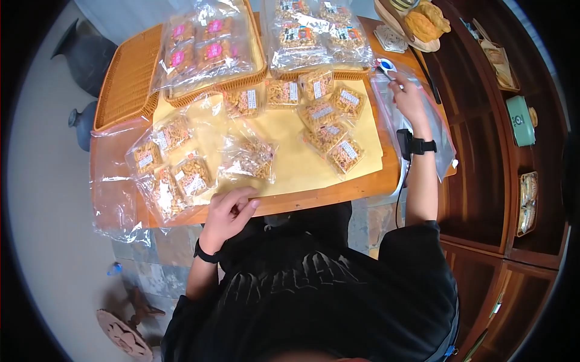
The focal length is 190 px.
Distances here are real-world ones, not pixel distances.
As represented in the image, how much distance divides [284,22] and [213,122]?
0.27m

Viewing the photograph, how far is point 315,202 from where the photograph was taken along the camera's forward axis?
39.3 cm

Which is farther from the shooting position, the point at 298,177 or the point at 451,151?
the point at 451,151

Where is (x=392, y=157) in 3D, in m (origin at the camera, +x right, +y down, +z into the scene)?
(0.247, -0.053, 0.411)

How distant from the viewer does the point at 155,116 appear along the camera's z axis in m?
0.35

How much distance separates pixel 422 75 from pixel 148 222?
0.91 metres

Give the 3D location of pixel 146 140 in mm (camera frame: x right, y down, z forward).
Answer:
(-350, -94, 340)

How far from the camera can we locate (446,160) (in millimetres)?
427

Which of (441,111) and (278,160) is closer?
(278,160)

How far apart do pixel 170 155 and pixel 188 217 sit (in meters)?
0.15

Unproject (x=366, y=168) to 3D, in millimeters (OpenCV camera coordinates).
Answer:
(170, -23, 399)

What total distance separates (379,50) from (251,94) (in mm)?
434

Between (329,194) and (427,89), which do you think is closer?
(329,194)

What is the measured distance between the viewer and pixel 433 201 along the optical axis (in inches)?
12.84

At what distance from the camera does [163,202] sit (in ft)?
1.09

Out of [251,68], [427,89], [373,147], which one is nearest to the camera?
[251,68]

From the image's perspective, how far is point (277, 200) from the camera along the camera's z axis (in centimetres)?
38.7

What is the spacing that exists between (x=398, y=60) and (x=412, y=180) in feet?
1.31

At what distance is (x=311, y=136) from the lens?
367 mm

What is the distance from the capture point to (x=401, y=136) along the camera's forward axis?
0.36m

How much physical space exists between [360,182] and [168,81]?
0.50 metres

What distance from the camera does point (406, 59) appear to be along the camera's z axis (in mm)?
440

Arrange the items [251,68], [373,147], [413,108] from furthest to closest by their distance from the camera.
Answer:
[373,147]
[251,68]
[413,108]
